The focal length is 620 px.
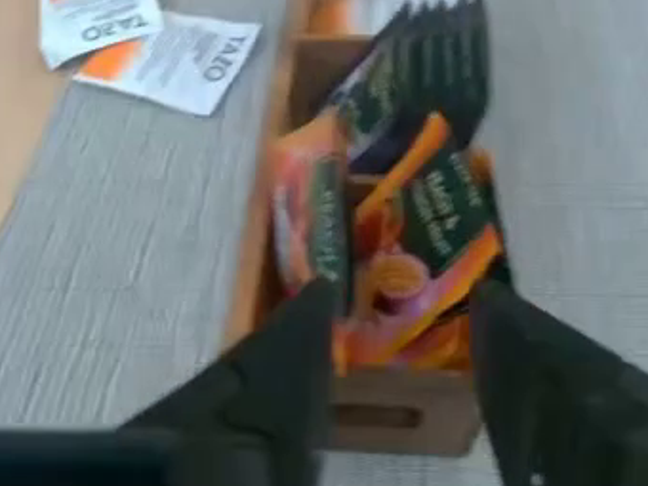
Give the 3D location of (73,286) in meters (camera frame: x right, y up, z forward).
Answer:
(-0.104, -0.018, 0.264)

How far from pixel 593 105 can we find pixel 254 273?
0.646 ft

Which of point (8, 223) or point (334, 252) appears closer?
point (334, 252)

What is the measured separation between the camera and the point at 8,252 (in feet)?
0.91

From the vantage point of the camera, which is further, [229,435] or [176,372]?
[176,372]

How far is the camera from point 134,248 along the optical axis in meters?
0.27

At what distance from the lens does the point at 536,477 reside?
0.263 feet

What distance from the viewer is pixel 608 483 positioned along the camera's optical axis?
0.06m

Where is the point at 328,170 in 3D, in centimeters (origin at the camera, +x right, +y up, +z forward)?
(0.1, 2.0, 17.1)

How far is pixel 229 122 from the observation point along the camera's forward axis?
0.31 m

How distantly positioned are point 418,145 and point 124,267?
0.454ft

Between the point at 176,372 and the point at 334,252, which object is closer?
the point at 334,252

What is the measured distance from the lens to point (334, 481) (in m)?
0.21

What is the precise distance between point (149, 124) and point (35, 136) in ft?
0.19

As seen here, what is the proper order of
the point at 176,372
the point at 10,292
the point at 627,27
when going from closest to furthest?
the point at 176,372 → the point at 10,292 → the point at 627,27

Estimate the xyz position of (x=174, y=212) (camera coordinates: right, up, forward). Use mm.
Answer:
(-66, 14, 280)

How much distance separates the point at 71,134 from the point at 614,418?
30.2 cm

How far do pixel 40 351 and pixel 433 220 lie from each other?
0.541 feet

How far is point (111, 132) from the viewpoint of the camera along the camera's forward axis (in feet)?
1.02

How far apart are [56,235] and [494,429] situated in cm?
23.6

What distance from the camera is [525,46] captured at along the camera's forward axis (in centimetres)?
32.2

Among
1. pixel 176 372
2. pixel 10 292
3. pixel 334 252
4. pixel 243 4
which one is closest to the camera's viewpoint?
pixel 334 252

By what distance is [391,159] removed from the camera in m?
0.22
